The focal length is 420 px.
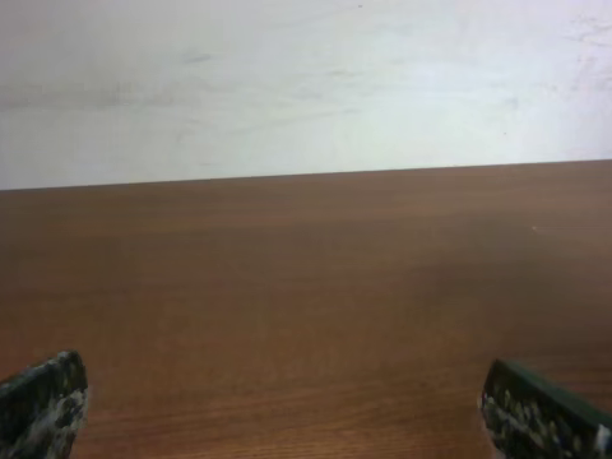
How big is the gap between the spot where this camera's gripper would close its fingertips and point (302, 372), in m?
0.227

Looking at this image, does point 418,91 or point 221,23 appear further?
point 418,91

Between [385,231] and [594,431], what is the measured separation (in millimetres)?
428

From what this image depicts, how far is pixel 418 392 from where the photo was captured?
0.974 ft

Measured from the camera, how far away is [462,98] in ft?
1.996

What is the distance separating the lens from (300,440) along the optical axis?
264mm

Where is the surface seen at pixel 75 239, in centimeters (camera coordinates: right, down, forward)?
(-26.9, 1.1, 47.3)

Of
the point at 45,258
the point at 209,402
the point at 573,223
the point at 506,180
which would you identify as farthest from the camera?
the point at 506,180

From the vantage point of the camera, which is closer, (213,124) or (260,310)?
(260,310)

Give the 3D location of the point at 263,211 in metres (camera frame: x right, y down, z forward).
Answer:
(-0.055, -0.024, 0.535)

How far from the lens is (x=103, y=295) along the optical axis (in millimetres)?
385

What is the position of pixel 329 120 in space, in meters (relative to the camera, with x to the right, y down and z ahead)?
(0.034, -0.157, 0.600)

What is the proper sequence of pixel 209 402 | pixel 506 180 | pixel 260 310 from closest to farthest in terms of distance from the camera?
1. pixel 209 402
2. pixel 260 310
3. pixel 506 180

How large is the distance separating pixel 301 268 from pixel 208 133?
27.5 centimetres

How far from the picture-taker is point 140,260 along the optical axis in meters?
0.435

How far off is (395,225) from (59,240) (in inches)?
15.62

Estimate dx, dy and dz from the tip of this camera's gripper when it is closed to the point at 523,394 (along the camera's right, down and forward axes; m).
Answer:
(0.047, -0.001, -0.012)

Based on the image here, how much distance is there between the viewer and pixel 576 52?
1.953 feet

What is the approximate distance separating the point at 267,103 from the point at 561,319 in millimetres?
432

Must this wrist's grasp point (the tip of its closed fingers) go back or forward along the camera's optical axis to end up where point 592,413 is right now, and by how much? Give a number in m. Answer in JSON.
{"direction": "back", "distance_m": 0.025}

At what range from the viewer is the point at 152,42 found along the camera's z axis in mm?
522

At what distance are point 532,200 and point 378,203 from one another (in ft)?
0.681

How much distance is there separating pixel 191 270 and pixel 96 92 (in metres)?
0.305

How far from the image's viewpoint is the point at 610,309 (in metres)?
0.375

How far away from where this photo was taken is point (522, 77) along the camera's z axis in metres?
0.603

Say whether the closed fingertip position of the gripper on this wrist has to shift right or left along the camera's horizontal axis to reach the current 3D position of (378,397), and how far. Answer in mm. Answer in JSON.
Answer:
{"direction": "right", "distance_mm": 55}
